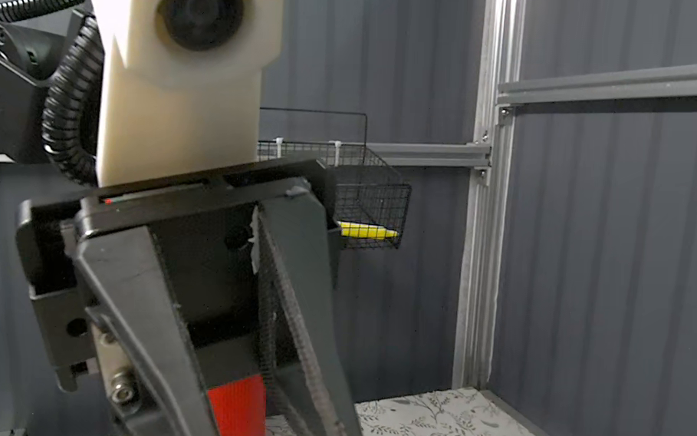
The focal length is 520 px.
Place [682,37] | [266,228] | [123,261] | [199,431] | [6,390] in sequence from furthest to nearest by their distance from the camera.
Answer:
[6,390] → [682,37] → [266,228] → [123,261] → [199,431]

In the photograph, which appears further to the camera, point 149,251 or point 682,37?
point 682,37

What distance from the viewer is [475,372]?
0.932m

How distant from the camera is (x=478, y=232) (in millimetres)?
903

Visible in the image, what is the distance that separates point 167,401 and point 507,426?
766 mm

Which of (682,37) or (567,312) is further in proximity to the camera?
(567,312)

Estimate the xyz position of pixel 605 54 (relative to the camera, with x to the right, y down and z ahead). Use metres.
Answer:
(0.328, -0.197, 0.717)

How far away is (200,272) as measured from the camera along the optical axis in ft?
0.539

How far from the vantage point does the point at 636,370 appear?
67.5cm

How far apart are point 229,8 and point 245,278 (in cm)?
8.6

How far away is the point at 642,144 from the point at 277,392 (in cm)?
63.6

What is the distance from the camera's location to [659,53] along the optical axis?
0.648 m

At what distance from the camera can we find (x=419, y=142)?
860mm

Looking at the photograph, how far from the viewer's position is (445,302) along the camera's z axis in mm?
916

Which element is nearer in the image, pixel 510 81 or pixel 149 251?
pixel 149 251

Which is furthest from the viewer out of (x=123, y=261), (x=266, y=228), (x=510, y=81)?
(x=510, y=81)

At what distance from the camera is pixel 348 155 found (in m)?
0.790

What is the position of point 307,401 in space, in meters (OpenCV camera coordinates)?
(-0.013, 0.051, 0.151)

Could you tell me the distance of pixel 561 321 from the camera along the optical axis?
78.4cm

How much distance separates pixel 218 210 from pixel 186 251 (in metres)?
0.016

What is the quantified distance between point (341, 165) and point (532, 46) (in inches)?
13.51

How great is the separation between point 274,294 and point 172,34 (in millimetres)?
77

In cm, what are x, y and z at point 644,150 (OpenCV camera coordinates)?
(35.0, -7.5, 66.2)
